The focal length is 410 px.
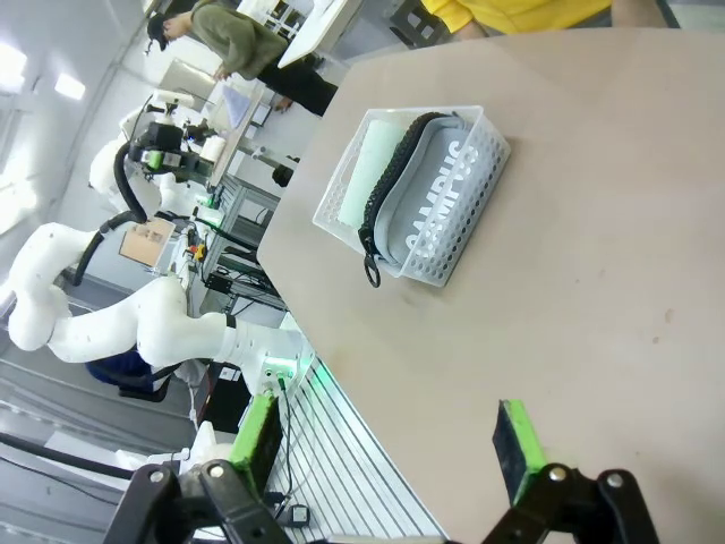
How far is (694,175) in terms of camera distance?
0.855 feet

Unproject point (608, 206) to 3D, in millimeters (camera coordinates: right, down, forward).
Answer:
(229, -70, 330)

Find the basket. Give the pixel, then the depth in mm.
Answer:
(436, 266), 463 mm

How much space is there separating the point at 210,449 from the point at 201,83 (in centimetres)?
454.8

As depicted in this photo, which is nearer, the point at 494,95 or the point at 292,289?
the point at 494,95

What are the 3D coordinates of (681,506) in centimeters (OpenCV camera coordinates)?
(23.0, 16.2, 19.6)

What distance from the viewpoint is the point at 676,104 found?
28.4 cm

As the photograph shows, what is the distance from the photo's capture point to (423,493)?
39.7 centimetres

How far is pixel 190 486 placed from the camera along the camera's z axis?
0.295ft

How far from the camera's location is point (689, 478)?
200mm

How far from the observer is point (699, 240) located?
0.25 meters

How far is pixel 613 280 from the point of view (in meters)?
0.31

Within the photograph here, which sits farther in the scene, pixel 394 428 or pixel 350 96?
pixel 350 96

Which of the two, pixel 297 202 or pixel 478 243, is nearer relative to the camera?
pixel 478 243

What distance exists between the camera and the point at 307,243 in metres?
0.84

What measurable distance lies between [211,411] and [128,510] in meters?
2.31

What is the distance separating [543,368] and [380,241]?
223 mm

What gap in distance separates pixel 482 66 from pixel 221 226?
5.769 ft
